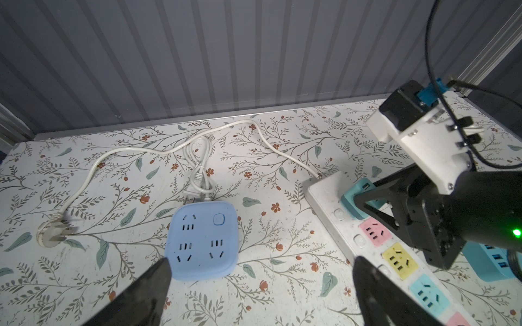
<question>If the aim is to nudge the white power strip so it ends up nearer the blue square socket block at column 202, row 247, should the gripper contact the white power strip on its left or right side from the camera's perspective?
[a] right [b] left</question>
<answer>a</answer>
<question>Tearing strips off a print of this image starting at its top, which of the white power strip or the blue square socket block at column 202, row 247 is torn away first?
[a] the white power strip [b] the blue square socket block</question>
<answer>a</answer>
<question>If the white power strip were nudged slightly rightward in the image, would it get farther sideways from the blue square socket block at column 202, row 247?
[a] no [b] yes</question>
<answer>b</answer>
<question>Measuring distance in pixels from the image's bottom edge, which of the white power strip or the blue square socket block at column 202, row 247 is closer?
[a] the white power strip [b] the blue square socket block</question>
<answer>b</answer>
